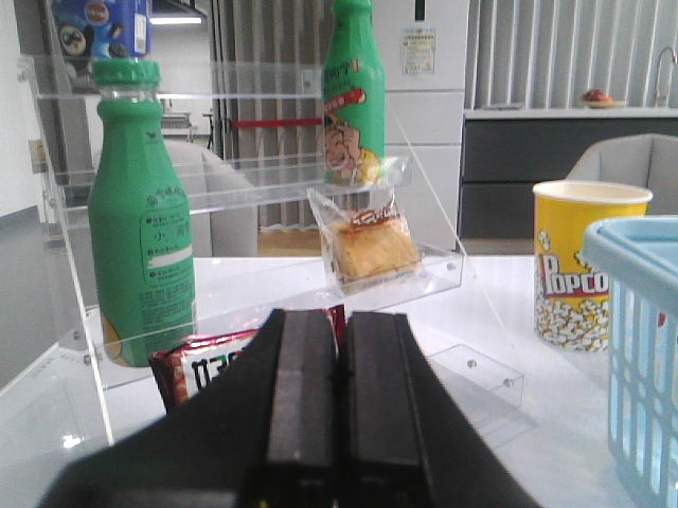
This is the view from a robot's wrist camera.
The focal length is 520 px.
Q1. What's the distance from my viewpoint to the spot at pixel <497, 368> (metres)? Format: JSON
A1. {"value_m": 0.554}

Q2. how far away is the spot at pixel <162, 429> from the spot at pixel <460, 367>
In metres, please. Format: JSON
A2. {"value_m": 0.529}

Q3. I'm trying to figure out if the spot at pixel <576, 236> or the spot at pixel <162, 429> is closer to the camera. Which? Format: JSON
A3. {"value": "spot at pixel <162, 429>"}

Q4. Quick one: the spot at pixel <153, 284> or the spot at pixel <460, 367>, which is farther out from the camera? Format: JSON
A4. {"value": "spot at pixel <460, 367>"}

